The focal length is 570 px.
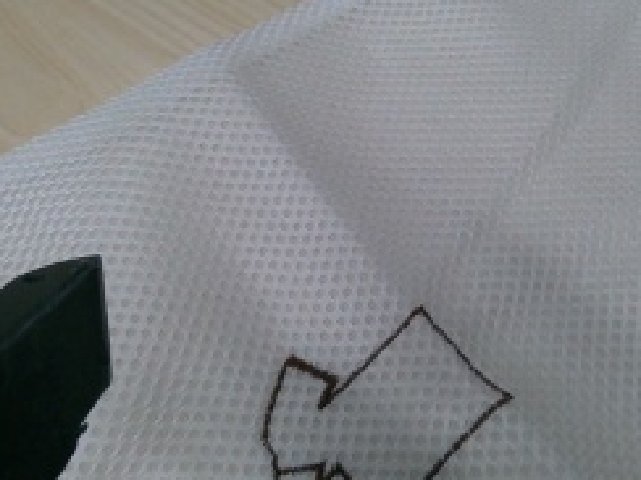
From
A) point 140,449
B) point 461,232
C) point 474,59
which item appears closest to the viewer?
point 140,449

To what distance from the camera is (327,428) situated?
148mm

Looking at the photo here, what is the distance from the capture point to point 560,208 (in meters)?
0.17

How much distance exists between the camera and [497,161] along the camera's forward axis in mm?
182

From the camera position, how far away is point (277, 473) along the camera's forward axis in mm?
144

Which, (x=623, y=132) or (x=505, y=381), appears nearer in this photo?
(x=505, y=381)

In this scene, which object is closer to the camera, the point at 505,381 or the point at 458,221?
the point at 505,381

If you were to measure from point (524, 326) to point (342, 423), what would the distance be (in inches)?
2.22

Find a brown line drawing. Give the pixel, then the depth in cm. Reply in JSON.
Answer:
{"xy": [371, 431], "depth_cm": 14.8}

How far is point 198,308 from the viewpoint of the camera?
6.16 inches

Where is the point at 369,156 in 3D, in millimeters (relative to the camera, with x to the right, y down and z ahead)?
(15, -27, 181)

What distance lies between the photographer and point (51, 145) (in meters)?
0.18

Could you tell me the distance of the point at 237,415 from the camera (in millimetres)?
149

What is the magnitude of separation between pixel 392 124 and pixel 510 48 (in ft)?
0.19

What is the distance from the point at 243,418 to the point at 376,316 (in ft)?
0.15

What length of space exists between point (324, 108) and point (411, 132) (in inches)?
1.17

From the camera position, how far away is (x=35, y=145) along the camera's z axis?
18.4 centimetres

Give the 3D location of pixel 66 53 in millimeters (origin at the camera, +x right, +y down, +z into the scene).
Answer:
(-94, -70, 212)
